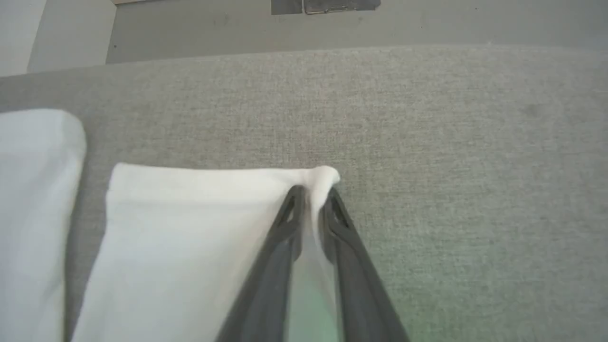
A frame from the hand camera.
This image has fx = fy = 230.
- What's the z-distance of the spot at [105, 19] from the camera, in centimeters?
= 53.5
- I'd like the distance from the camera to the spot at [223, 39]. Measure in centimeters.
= 54.5
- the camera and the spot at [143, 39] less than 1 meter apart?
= yes
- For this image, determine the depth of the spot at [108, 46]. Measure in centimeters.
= 54.8
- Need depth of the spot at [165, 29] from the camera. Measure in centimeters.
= 55.7
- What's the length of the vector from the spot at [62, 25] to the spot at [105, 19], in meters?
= 0.126
